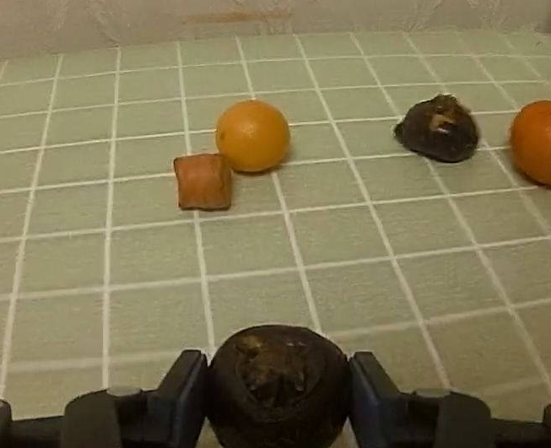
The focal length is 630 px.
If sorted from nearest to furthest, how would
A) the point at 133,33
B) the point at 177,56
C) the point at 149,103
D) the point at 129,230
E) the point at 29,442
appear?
1. the point at 29,442
2. the point at 129,230
3. the point at 149,103
4. the point at 177,56
5. the point at 133,33

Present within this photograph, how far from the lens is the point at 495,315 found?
0.747 ft

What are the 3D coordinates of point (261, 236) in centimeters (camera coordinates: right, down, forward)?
(-0.6, 0.5, 25.8)

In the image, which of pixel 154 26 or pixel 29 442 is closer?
pixel 29 442

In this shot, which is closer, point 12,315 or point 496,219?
point 12,315

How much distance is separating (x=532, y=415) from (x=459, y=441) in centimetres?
12.8

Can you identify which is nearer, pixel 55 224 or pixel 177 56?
pixel 55 224

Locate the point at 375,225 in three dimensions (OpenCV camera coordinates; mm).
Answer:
(42, 1, 265)

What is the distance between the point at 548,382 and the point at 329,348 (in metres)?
0.110

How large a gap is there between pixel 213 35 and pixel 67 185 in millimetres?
187

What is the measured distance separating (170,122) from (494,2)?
0.903 feet

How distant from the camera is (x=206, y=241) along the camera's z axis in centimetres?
25.5

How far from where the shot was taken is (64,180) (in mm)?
285

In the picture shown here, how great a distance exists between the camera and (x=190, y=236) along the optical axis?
25.8 cm

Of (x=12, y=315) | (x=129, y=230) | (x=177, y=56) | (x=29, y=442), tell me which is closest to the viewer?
(x=29, y=442)

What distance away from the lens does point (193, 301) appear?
0.761 feet

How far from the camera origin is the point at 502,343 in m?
0.217

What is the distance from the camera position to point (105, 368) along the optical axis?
207mm

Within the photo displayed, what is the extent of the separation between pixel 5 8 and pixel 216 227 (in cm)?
24.4

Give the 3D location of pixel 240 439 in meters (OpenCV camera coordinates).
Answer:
(-0.008, 0.047, 0.132)

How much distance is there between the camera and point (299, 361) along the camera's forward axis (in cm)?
13.6

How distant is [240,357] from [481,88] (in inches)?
11.09

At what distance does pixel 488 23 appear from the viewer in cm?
44.9
